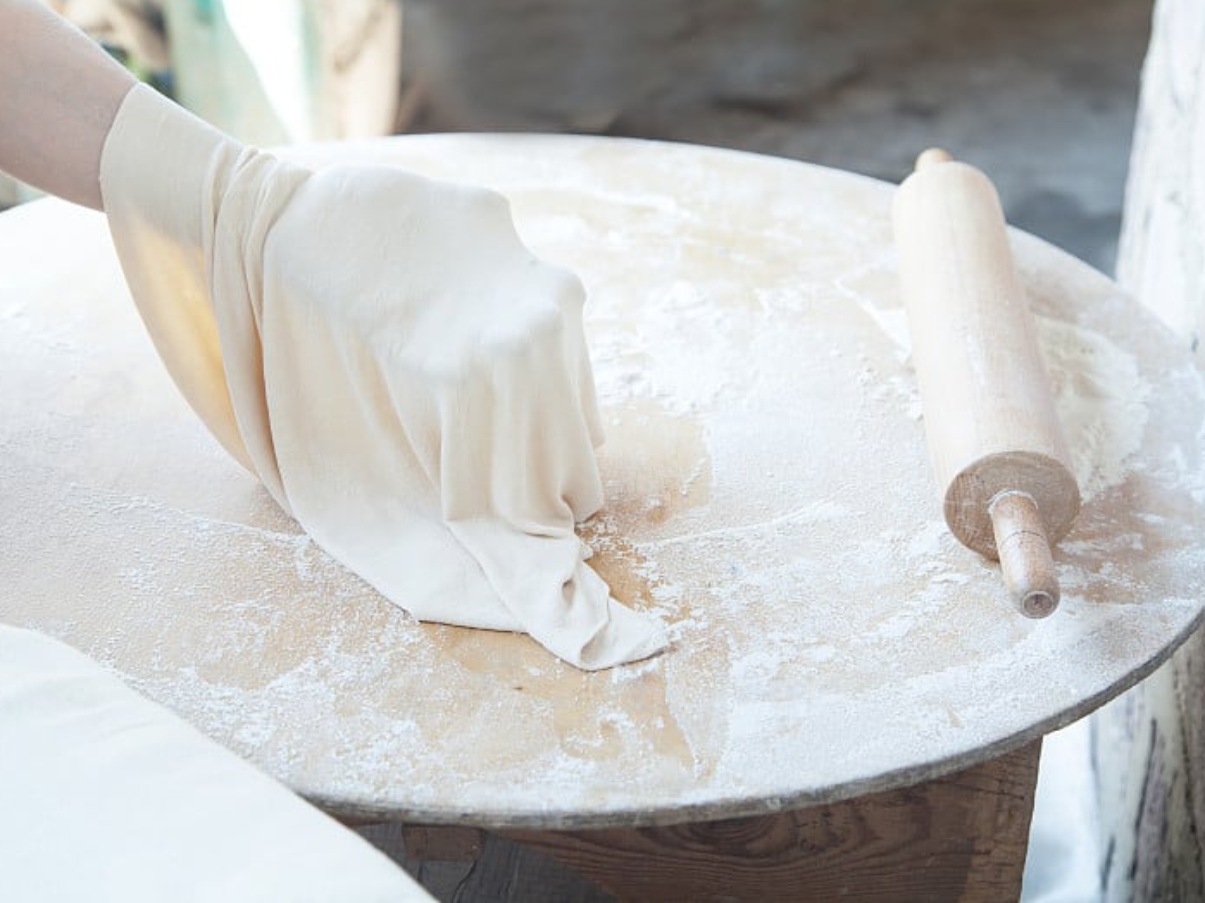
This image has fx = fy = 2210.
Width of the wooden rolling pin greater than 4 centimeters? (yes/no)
yes
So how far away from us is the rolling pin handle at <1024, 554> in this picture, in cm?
around 96.1 centimeters
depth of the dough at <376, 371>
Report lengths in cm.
around 102.7 centimeters
